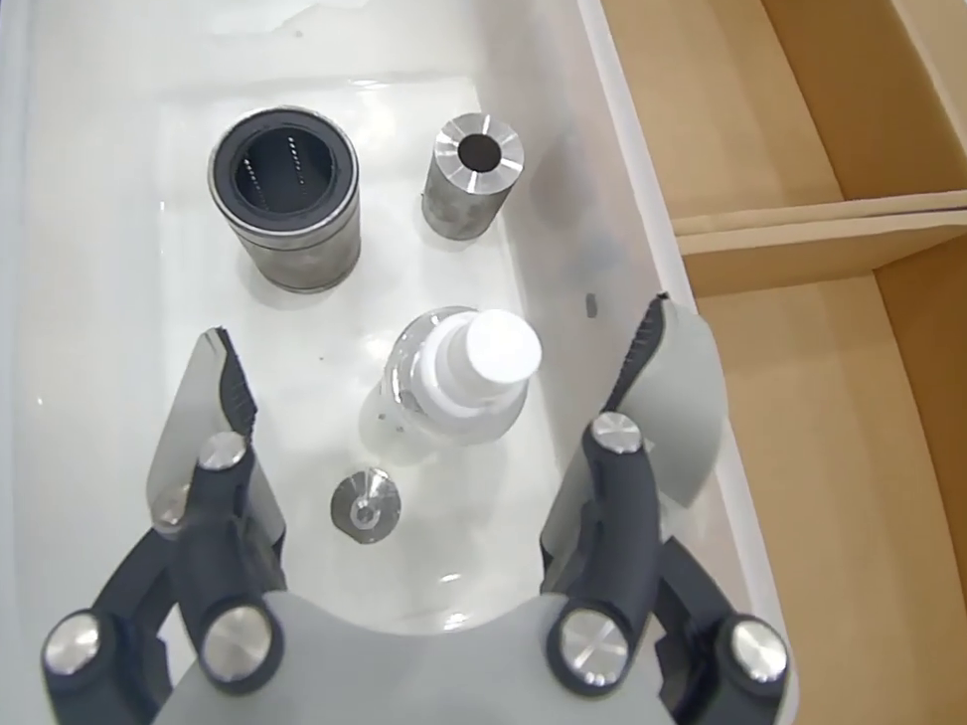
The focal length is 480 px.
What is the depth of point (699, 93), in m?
0.278
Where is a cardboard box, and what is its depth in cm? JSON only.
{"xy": [844, 145], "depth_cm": 27.0}
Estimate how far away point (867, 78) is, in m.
0.252
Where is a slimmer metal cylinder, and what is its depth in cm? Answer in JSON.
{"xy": [477, 160], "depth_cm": 19.7}
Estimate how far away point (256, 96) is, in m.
0.244
